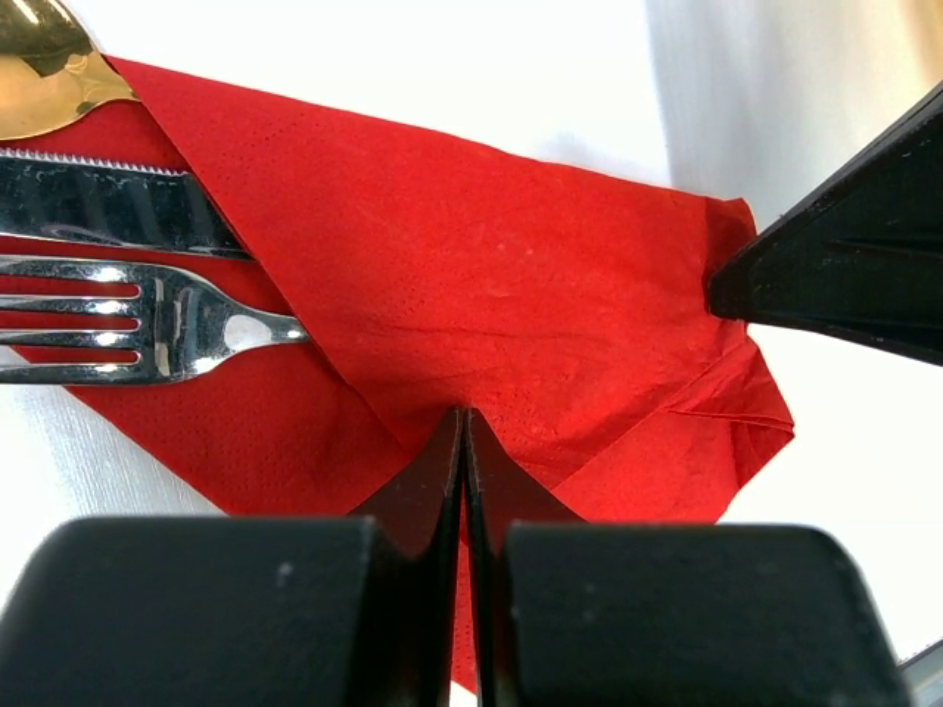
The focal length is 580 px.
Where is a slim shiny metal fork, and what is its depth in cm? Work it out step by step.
Position in the image: (195, 327)
Edges: (152, 384), (155, 266)
Span in pixels = √((155 - 152)² + (384 - 266)²) = 118 px
Physical span ≈ 2.6 cm
Depth = focal length · physical span / span in pixels = 580 · 2.6 / 118 = 12.8 cm
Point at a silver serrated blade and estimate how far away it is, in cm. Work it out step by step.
Position in the image: (56, 198)
Edges: (120, 247), (129, 163)
Span in pixels = √((129 - 120)² + (247 - 163)²) = 84 px
Physical span ≈ 1.8 cm
Depth = focal length · physical span / span in pixels = 580 · 1.8 / 84 = 12.4 cm
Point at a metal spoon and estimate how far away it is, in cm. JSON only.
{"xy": [56, 77], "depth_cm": 11.8}
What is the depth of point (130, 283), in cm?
12.4
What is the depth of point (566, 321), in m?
0.161
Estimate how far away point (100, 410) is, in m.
0.125
